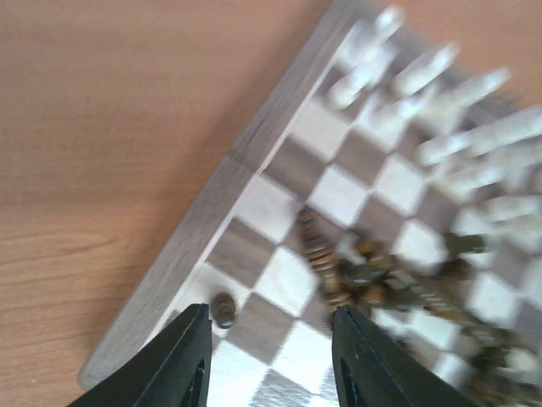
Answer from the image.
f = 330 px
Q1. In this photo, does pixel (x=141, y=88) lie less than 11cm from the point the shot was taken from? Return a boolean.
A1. false

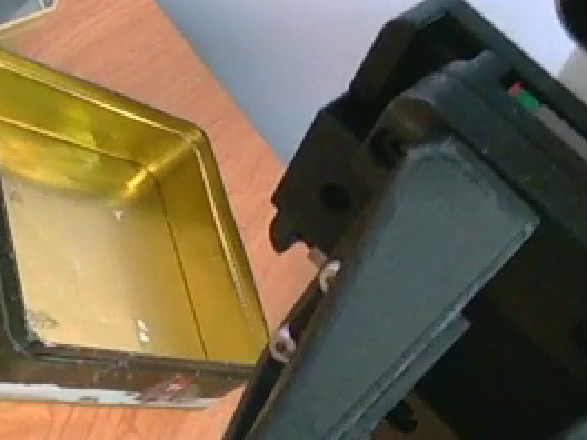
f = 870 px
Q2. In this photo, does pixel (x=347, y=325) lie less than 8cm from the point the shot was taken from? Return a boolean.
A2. false

